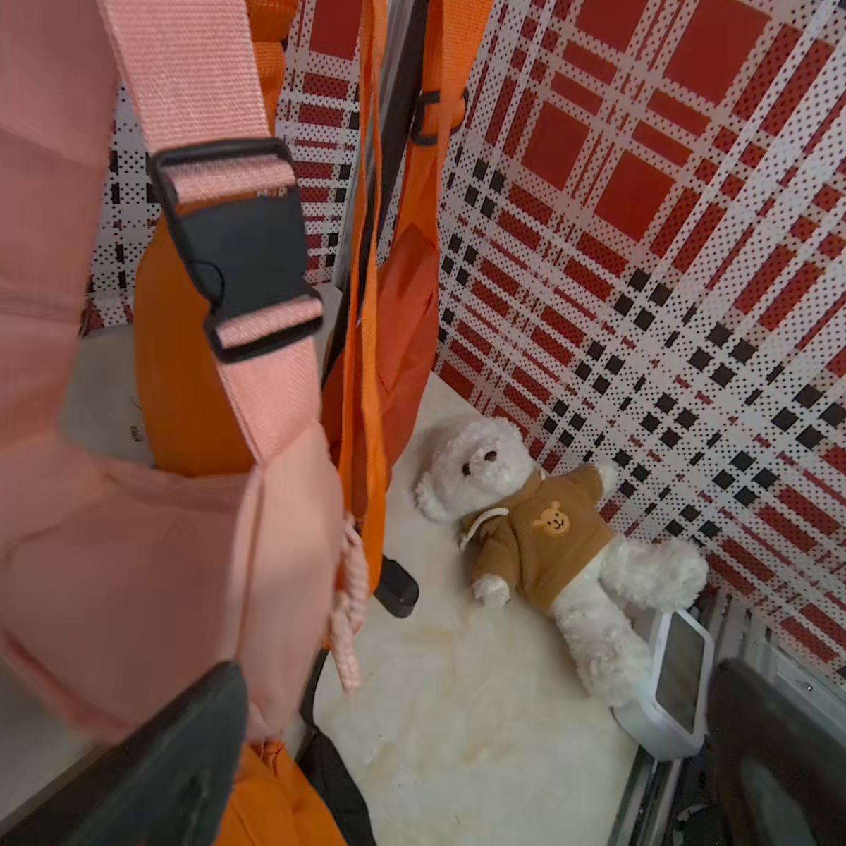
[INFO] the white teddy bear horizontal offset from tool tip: 7.6 centimetres right.
